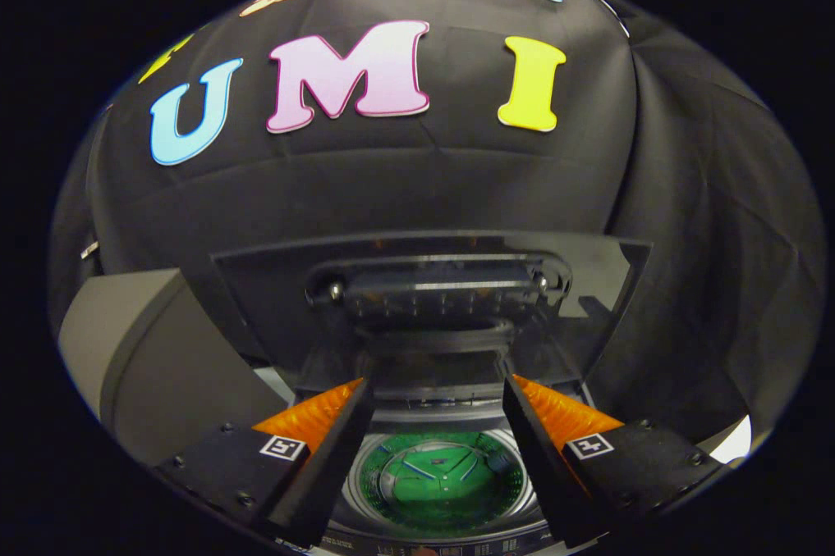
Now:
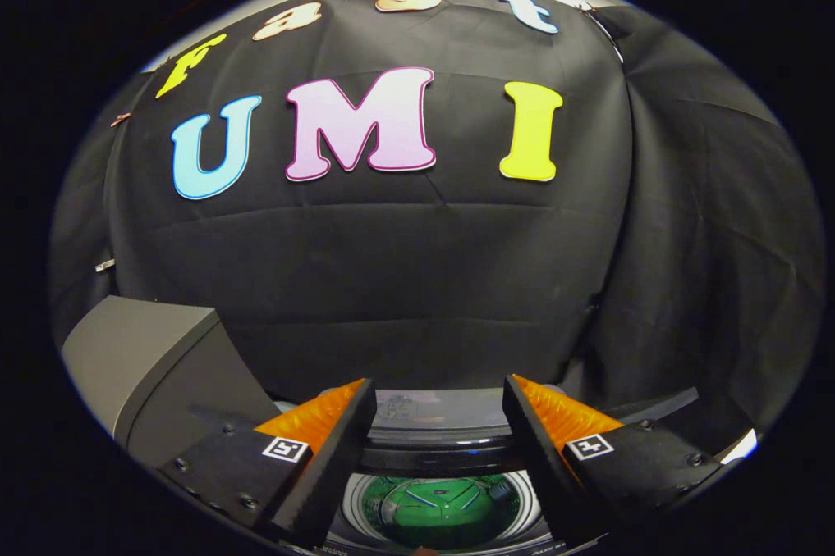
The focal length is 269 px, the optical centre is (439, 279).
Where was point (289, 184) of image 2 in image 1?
[270, 137]
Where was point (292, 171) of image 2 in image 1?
[273, 123]
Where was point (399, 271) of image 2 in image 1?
[389, 221]
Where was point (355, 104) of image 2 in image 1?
[342, 55]
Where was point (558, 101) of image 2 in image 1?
[561, 57]
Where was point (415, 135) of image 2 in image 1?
[408, 81]
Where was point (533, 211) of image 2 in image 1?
[532, 160]
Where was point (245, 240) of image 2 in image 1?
[225, 199]
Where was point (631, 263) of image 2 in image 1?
[631, 221]
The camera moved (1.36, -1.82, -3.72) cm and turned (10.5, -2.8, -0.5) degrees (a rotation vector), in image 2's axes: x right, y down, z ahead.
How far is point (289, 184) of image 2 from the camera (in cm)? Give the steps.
In image 1: (270, 137)
Lens distortion: too large to triangulate
Depth by eye ≈ 52.2 cm
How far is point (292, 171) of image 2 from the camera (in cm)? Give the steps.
In image 1: (273, 123)
Lens distortion: too large to triangulate
Depth by eye ≈ 51.0 cm
